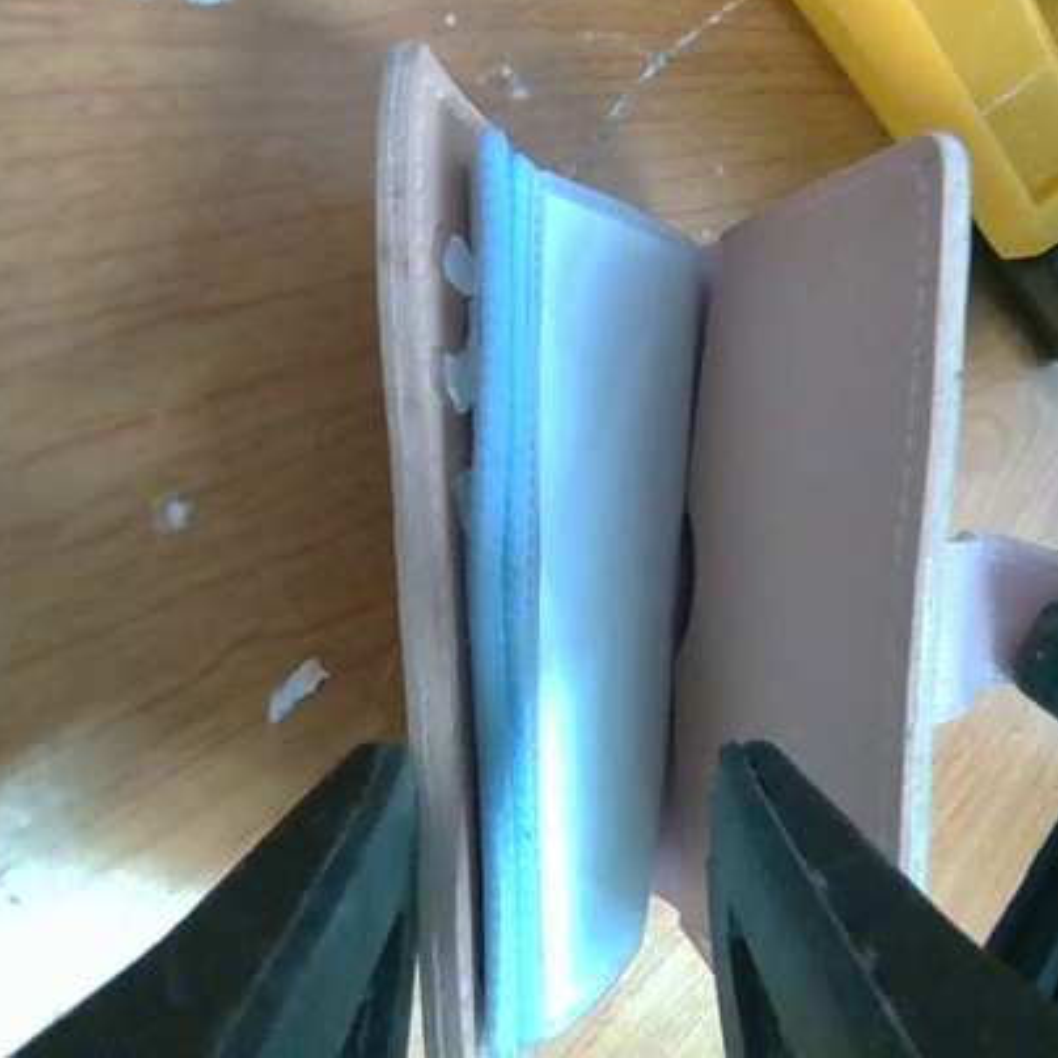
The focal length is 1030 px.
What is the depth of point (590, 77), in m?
0.17
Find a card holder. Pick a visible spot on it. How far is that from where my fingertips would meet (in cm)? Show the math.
Where the fingertips would meet: pixel (561, 807), depth ≈ 9.5 cm
Card holder: pixel (598, 378), depth ≈ 11.6 cm
Ahead = object depth − fingertip depth = 11.6 − 9.5 = 2.1 cm
Right of the fingertips ≈ 0.4 cm
Down from the fingertips ≈ -4.1 cm
Straight-line distance = √(ahead² + right² + down²) = √(2.1² + 0.4² + (-4.1)²) = 4.6 cm
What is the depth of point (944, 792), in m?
0.27
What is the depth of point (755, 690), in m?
0.12
